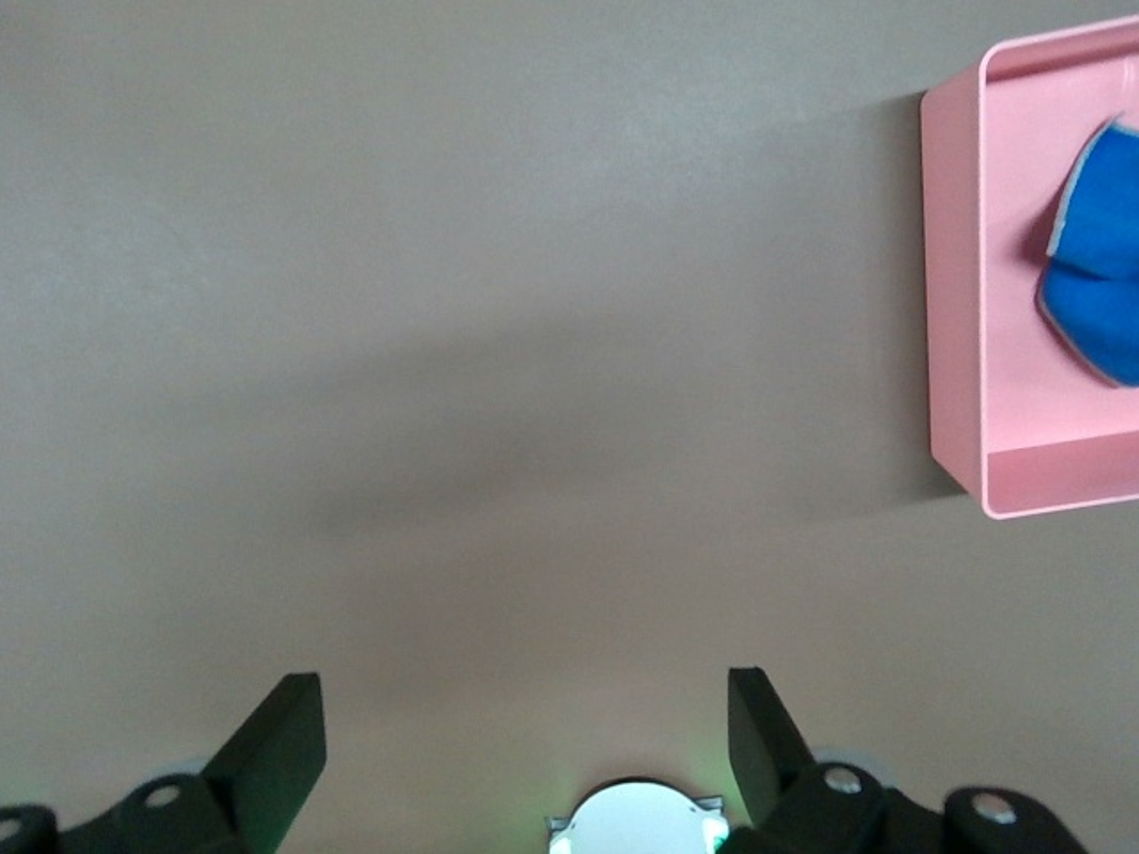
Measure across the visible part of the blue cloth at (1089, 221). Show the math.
Real span ≈ 17.0 cm
Opposite edges: (1089, 141), (1089, 363)
Span in the image = 363 - 141 = 222 px
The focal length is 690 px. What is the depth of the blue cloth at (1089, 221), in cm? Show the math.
Depth = focal length × real span / span in the image = 690 × 17.0 / 222 = 52.8 cm
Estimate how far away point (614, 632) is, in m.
0.658
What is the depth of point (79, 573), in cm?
65.6
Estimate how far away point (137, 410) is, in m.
0.606
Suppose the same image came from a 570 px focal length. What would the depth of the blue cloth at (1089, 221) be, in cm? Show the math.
Depth = focal length × real span / span in the image = 570 × 17.0 / 222 = 43.6 cm
